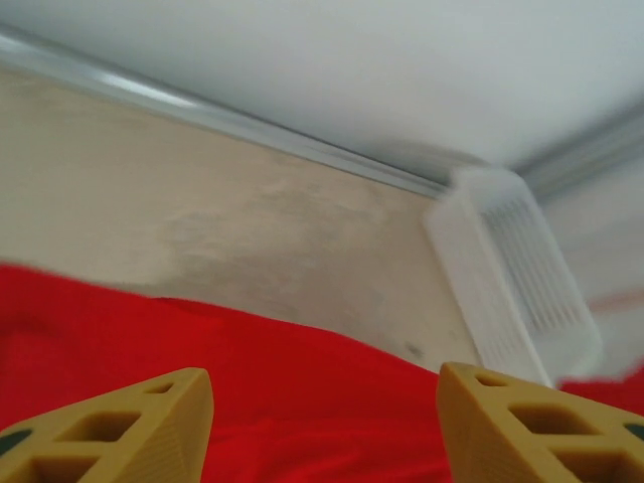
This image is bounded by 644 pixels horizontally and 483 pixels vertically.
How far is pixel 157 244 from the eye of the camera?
0.376 m

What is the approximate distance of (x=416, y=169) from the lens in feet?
2.632

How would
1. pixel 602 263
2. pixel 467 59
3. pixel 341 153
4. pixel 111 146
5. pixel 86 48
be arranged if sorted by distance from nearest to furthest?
1. pixel 111 146
2. pixel 86 48
3. pixel 467 59
4. pixel 341 153
5. pixel 602 263

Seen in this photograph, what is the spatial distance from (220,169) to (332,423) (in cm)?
30.0

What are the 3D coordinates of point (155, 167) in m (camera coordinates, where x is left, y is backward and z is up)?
(0.169, -0.406, 0.074)

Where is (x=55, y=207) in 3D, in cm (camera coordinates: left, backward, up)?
(22.5, -33.3, 2.7)

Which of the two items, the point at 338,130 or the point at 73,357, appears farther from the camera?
the point at 338,130

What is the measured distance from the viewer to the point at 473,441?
73 mm

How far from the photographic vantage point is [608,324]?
0.688m

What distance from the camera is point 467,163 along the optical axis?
0.809 metres

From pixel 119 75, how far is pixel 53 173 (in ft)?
0.502

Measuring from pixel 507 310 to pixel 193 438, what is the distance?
0.549 meters

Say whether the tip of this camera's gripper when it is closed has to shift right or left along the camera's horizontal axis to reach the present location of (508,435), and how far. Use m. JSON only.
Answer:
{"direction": "right", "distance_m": 0.029}

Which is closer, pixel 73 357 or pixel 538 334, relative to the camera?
pixel 73 357

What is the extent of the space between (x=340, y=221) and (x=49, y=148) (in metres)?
0.343

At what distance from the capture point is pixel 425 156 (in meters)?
0.760

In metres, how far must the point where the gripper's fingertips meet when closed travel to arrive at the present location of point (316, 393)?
0.312

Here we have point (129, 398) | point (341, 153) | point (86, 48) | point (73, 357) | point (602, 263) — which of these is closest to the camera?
point (129, 398)

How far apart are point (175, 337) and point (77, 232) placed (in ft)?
0.407

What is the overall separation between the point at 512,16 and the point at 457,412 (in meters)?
0.557

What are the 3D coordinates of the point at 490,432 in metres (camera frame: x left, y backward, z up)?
(-0.029, -0.066, -0.033)

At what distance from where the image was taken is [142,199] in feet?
1.261

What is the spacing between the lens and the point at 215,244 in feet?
1.361

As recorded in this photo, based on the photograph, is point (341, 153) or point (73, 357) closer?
point (73, 357)

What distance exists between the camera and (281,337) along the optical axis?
387mm

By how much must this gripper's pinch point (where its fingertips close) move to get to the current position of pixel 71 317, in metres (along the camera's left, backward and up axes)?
(0.188, -0.201, -0.025)

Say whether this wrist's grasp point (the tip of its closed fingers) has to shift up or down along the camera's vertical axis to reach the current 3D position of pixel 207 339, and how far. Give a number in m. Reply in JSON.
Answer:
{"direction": "down", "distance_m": 0.057}
